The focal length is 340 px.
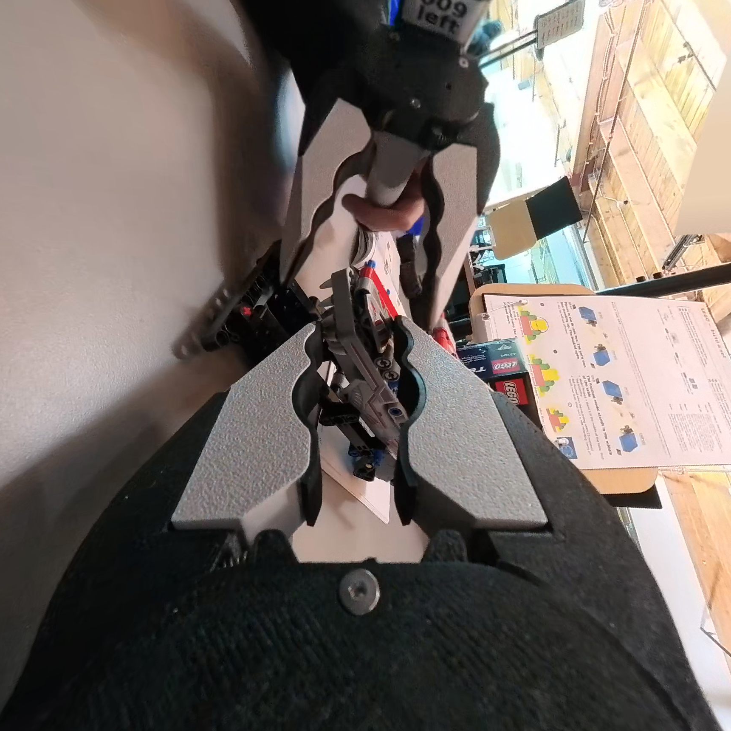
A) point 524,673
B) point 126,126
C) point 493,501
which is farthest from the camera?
point 126,126

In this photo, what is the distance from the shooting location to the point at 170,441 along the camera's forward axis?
0.078 meters

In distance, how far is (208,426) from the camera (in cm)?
8.2

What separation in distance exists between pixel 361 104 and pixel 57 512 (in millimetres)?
214

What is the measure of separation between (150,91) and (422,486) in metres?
0.185

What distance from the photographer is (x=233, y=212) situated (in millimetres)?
175

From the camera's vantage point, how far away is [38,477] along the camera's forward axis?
0.281 feet

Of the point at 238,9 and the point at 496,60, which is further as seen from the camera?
the point at 496,60

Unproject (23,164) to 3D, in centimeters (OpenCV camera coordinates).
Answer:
(-9.7, -5.7, 9.3)

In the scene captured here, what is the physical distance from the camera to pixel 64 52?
0.353 ft

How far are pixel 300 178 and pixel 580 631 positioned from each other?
0.181 m

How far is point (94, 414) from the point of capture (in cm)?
10.0

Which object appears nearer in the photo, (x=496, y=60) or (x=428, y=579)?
(x=428, y=579)

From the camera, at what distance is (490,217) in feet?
6.856

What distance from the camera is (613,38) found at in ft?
14.692

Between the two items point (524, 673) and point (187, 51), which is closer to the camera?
point (524, 673)

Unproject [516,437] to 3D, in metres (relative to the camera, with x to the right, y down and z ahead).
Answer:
(0.035, 0.016, 0.081)

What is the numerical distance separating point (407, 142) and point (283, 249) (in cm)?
10.6

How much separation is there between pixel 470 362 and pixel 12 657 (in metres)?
0.434

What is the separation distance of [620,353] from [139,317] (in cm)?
66.4

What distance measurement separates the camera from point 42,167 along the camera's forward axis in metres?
0.097

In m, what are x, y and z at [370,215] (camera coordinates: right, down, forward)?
(0.003, -0.108, 0.241)

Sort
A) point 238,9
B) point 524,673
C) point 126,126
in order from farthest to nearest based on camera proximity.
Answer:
point 238,9 > point 126,126 > point 524,673
